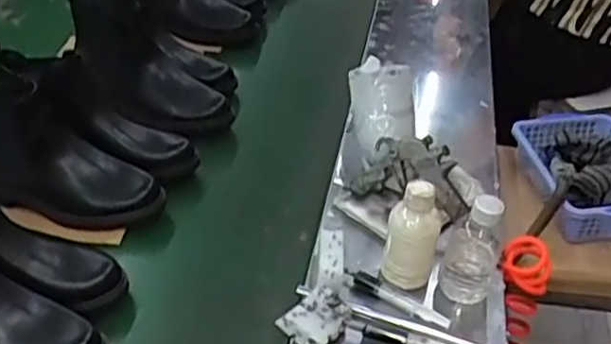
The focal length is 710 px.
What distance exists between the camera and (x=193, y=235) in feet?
3.074

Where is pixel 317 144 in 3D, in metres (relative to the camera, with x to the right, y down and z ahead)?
(0.019, -0.044, 1.105)

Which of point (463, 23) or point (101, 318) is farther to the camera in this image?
point (463, 23)

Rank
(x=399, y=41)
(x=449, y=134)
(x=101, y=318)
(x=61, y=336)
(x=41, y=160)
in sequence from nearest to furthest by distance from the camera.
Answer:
(x=61, y=336) → (x=101, y=318) → (x=41, y=160) → (x=449, y=134) → (x=399, y=41)

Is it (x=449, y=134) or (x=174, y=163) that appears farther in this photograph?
(x=449, y=134)

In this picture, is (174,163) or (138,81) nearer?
(174,163)

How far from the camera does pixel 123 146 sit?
3.181ft

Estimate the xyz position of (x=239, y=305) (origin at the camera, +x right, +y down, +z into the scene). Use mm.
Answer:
(-77, 157, 834)

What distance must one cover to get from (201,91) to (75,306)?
460mm

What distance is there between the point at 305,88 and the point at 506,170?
0.552m

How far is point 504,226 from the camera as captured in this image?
108.6 cm

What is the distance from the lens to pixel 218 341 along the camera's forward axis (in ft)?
2.643

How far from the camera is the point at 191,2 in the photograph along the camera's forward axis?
4.422ft

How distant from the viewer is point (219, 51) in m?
1.357

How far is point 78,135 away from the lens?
0.922m

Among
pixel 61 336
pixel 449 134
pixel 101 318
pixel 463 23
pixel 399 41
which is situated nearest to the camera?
pixel 61 336

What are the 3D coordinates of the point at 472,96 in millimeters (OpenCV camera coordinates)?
(294, -132, 1241)

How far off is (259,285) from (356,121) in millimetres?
290

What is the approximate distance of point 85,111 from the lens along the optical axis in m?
0.942

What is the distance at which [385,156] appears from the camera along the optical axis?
2.979 ft

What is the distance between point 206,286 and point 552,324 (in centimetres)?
82.8

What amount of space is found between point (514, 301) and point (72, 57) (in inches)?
26.10

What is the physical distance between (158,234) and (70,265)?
0.146m
